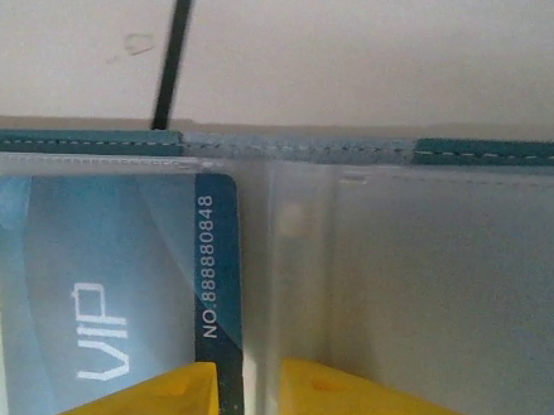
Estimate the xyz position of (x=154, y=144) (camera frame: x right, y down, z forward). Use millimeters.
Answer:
(-25, -13, 99)

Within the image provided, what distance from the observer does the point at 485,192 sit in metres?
0.09

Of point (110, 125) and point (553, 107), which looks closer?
point (553, 107)

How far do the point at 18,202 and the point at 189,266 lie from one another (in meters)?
0.04

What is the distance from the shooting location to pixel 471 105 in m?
0.09

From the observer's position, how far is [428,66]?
8.6 cm

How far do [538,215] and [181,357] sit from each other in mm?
68

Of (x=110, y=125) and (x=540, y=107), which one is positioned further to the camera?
(x=110, y=125)

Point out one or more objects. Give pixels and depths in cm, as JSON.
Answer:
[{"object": "open holder", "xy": [465, 276], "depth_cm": 8.7}, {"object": "blue card", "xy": [105, 276], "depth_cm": 9.9}, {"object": "table", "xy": [401, 10], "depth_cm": 8.6}]

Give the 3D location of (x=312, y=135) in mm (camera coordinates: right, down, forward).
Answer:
(6, -13, 92)

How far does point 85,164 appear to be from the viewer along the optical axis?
4.00 inches

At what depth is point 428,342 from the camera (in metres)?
0.09

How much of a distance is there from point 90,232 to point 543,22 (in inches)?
3.50

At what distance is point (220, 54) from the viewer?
0.311 ft

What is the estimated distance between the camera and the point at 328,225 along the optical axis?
3.65 inches

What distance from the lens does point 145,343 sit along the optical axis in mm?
98

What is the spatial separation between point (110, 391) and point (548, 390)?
81 mm
